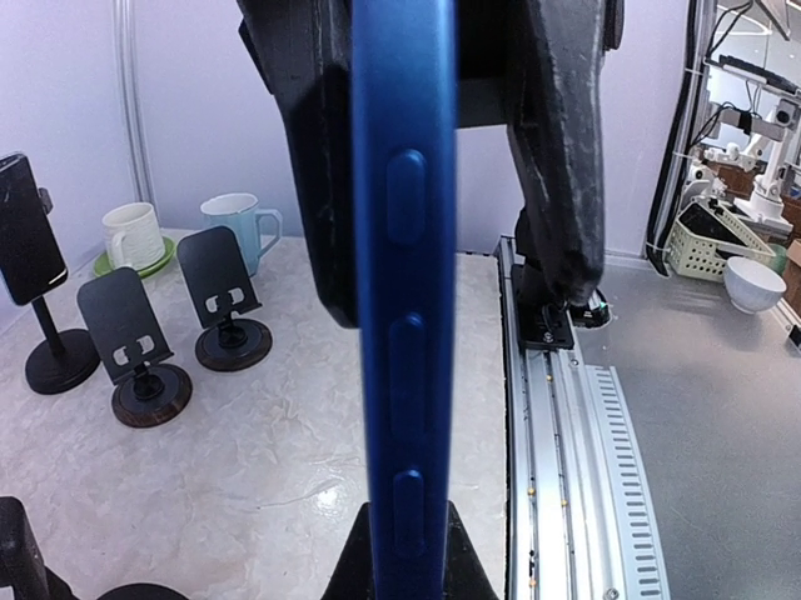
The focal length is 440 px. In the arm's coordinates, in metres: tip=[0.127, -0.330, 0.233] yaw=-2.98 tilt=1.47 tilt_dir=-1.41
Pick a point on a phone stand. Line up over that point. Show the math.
Phone stand: pixel (232, 344)
Spot straight below the gripper: (407, 519)
Offset right in the image ≈ -0.189 m
Offset up in the image ≈ 0.330 m
Image right, in the arm's axes = (cos(yaw), sin(yaw)) = (cos(-2.98), sin(-2.98)) = (-0.987, -0.161)
Image up, in the arm's axes = (-sin(yaw), cos(yaw)) = (0.161, -0.987)
Move = offset right × image right + offset up × image up = -0.189 × (-0.987, -0.161) + 0.330 × (0.161, -0.987) = (0.240, -0.295) m
Goal = tip + move = (0.127, -0.330) + (0.240, -0.295) = (0.367, -0.625) m
Distance to move = √(0.240² + (-0.295)²) = 0.380 m
Lined up already (within 0.02 m)? 0.380 ≥ 0.02, so no
